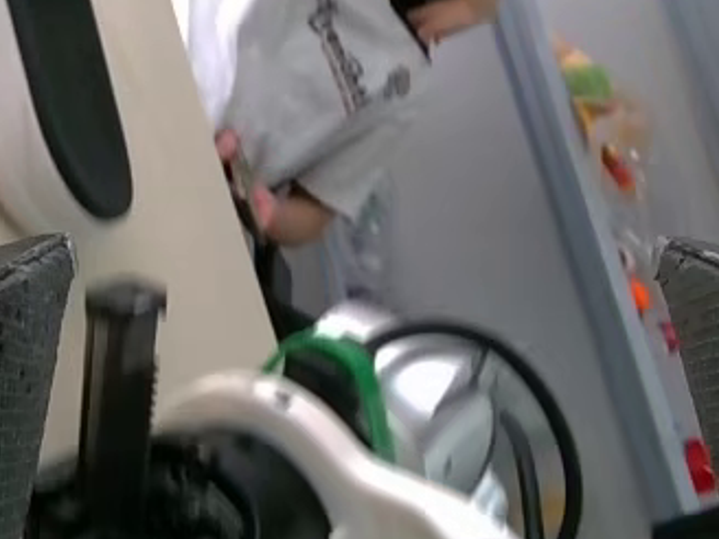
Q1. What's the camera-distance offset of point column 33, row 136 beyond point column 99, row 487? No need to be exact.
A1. 8 centimetres

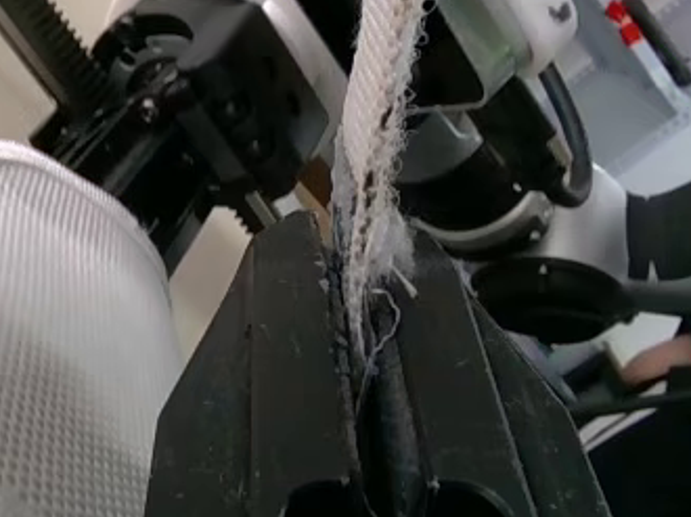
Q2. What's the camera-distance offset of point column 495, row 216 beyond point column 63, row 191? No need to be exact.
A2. 19 centimetres

